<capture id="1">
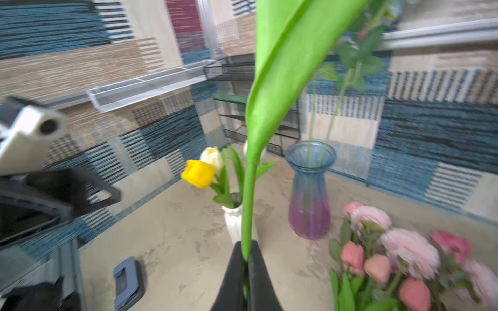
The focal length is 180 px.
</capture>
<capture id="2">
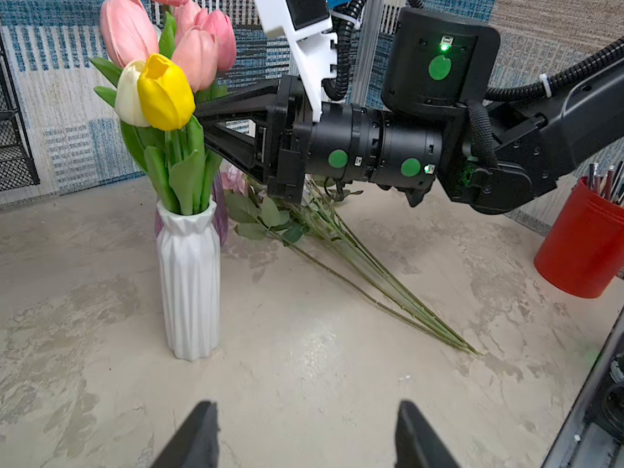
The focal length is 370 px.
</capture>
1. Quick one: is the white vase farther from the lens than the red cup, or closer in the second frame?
closer
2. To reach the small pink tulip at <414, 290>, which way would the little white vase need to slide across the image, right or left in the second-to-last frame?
right
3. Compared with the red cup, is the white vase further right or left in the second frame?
left
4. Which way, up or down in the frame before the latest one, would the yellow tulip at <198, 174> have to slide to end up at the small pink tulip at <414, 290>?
down
